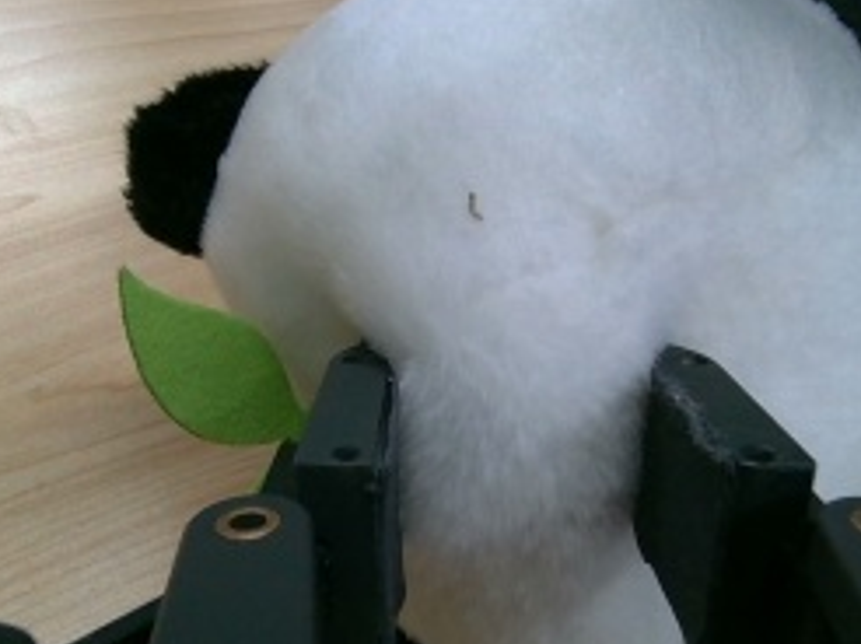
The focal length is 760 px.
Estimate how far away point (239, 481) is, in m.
0.165
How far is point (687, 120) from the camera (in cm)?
9.3
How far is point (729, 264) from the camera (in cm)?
9.5
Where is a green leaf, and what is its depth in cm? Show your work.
Position in the image: (208, 358)
Opposite edges: (176, 418), (228, 315)
Apparent size = sqrt((228 - 176)^2 + (418 - 315)^2) = 115 px
Real size: about 1.9 cm
Depth = focal length * real size / apparent size = 760 * 1.9 / 115 = 12.6 cm
